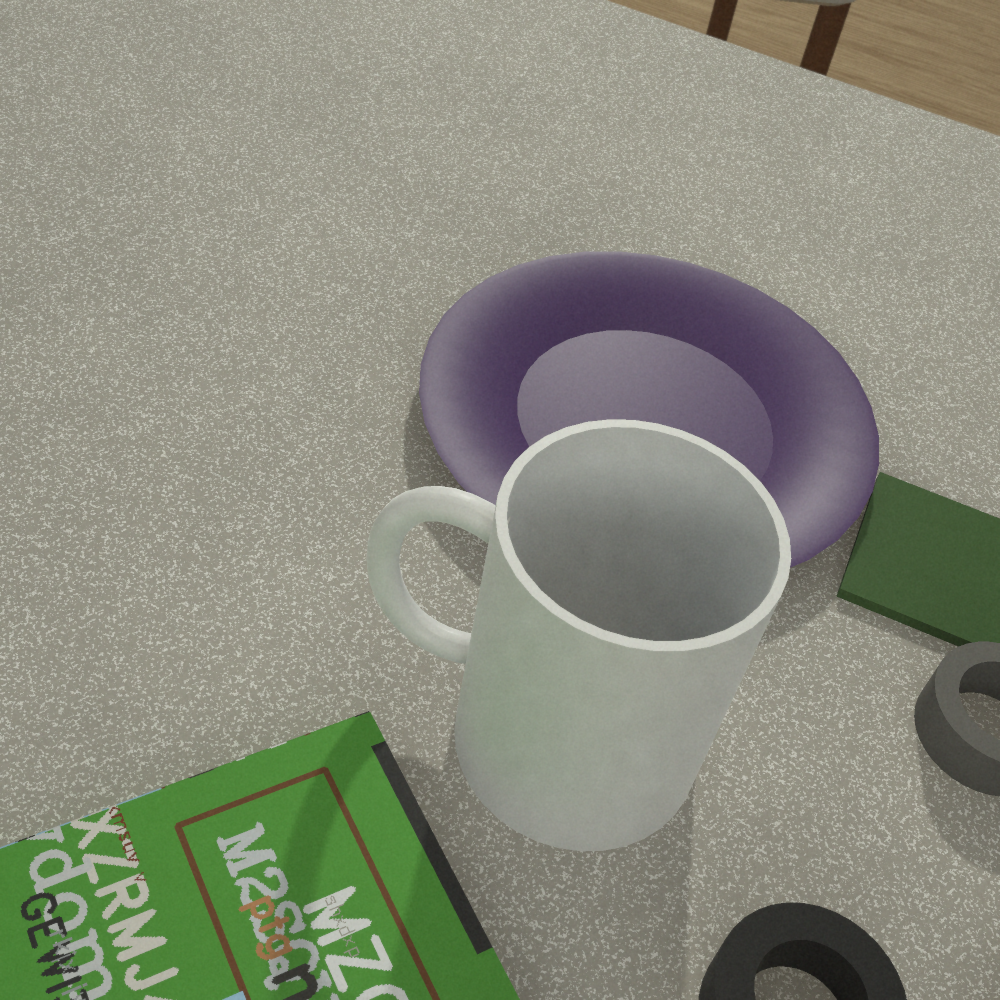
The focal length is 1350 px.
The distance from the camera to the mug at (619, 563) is 42.3 cm.
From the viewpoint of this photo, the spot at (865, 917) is 40.6 cm away.
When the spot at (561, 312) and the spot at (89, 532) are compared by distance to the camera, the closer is the spot at (89, 532).
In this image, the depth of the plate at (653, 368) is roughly 54.9 cm.
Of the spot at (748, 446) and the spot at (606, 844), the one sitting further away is the spot at (748, 446).
